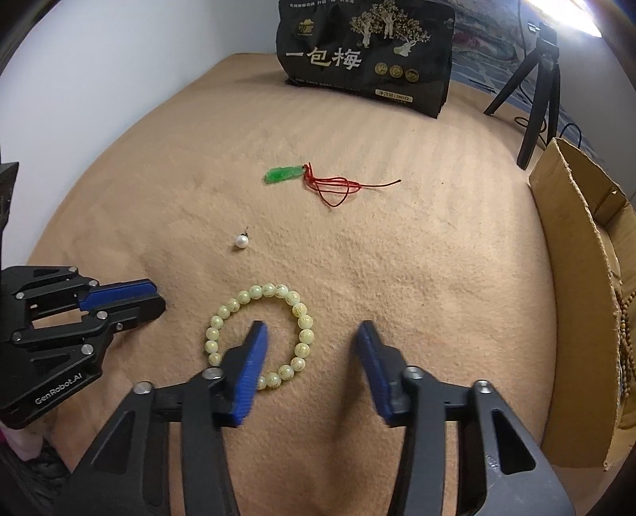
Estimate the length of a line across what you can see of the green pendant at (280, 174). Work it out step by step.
True size ≈ 3.3 cm
Edges: (263, 178), (304, 170)
Size in the image = sqrt((304 - 263)^2 + (178 - 170)^2) = 42 px
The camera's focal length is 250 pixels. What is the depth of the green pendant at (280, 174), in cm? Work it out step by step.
Distance from the camera = focal length * true size / size in the image = 250 * 3.3 / 42 = 19.6 cm
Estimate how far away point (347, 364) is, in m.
0.114
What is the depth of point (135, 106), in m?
0.299
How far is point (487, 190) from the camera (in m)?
0.164
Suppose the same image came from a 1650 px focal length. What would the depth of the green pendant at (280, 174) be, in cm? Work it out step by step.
Distance from the camera = focal length * true size / size in the image = 1650 * 3.3 / 42 = 129.6 cm
